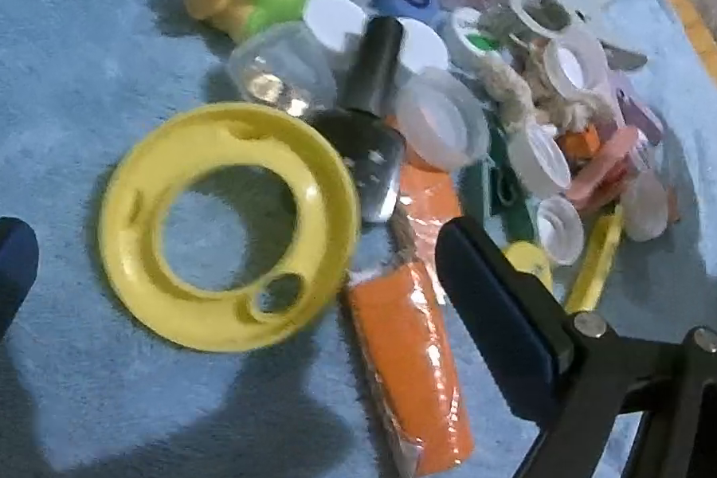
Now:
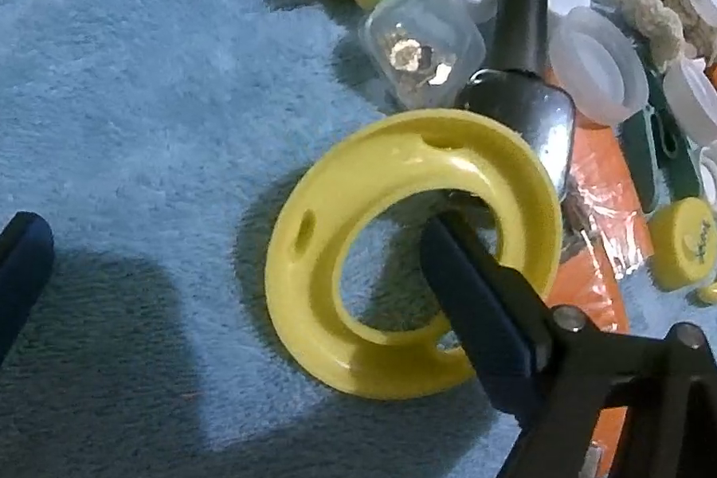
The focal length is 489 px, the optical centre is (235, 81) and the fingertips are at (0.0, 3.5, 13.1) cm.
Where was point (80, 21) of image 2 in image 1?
out of view
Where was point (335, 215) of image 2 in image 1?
[155, 189]
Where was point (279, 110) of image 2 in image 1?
[150, 115]
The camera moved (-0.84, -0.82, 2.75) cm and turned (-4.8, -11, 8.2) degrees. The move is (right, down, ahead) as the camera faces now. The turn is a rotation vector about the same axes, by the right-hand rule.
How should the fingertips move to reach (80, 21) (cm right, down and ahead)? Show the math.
Same point in image 1: out of view, so can't triangulate
Estimated depth ≈ 14.8 cm
Right of the camera ≈ -4.9 cm
Down from the camera ≈ -1.9 cm
Offset = (right, down, depth) - fingertips = (-4.9, -1.9, 14.8) - (0.0, 3.5, 13.1) = (-4.9, -5.4, 1.7) cm
Between the fingers? no
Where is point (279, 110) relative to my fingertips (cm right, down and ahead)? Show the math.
Same point in image 1: (150, 115)
Lens distortion: small
Corrected for the turn = (150, 115) rotated by (4.8, 11, -8.2) degrees = (247, 79)
Disparity in x = 247 - 279 = -32 px
Pixels from centre = 247 - 235 = 12 px
Depth = (focal length · move right - pixels from centre · move ahead) / disparity = (489 · (-0.84) - 12 · 2.75) / (-32) = (-410.76 - 33) / (-32) = -443.76 / (-32) = 13.9 cm
Right of the camera = (x - centre x) · depth / focal length = (279 - 235) · 13.9 / 489 = 1.3 cm
Down from the camera = (y - centre y) · depth / focal length = (110 - 81) · 13.9 / 489 = 0.8 cm
Offset = (right, down, depth) - fingertips = (1.3, 0.8, 13.9) - (0.0, 3.5, 13.1) = (1.3, -2.7, 0.8) cm
Between the fingers? no
